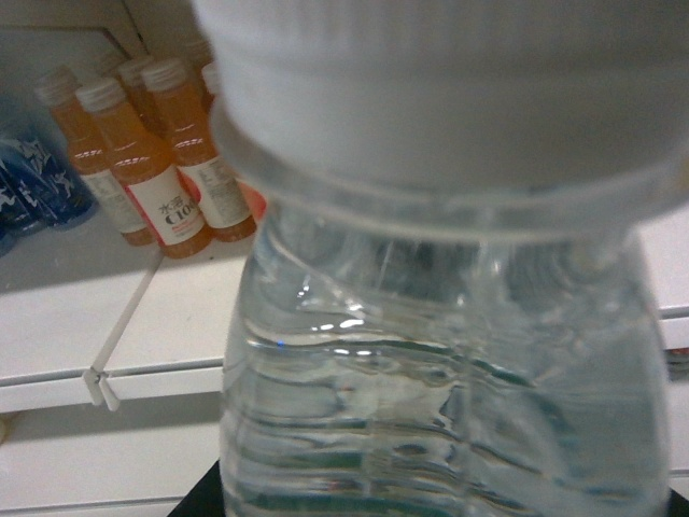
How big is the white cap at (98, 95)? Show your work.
Real size ≈ 4.0 cm
Endpoints: (80, 103), (121, 86)
Size in the image = √((121 - 80)² + (103 - 86)²) = 44 px
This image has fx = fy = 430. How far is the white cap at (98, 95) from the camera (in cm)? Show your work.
Depth = focal length × real size / size in the image = 430 × 4.0 / 44 = 39.1 cm
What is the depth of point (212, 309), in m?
0.429
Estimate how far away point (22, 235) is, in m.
0.632
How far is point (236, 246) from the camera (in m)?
0.502
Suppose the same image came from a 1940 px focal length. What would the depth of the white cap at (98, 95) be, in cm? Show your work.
Depth = focal length × real size / size in the image = 1940 × 4.0 / 44 = 176.4 cm
